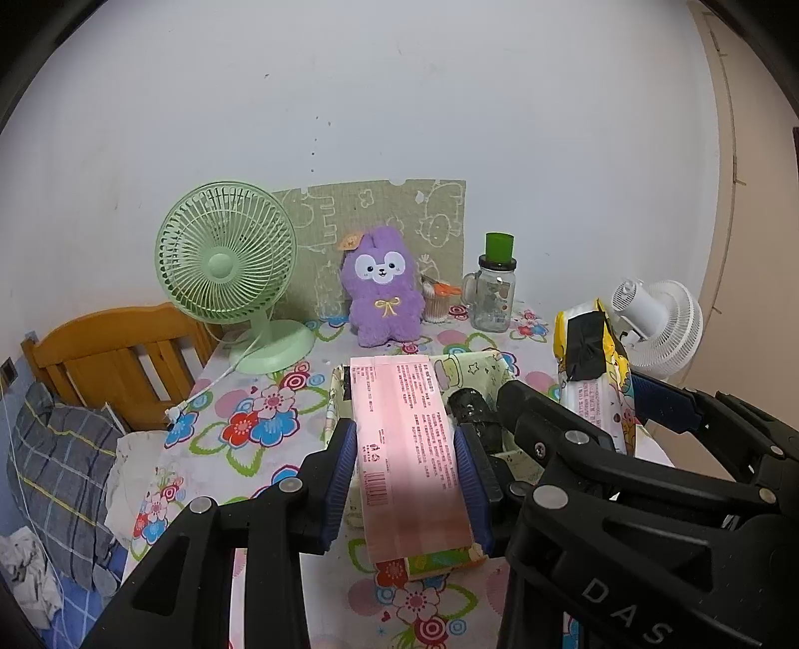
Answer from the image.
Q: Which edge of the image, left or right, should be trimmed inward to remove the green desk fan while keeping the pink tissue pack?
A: Left.
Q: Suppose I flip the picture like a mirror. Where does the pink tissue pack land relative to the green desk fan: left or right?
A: Left.
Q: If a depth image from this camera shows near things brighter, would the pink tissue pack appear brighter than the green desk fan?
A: Yes.
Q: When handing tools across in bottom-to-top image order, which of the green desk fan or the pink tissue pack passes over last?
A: The green desk fan.
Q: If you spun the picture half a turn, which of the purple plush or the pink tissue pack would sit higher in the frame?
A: The pink tissue pack.
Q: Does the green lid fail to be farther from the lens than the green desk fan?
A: No.
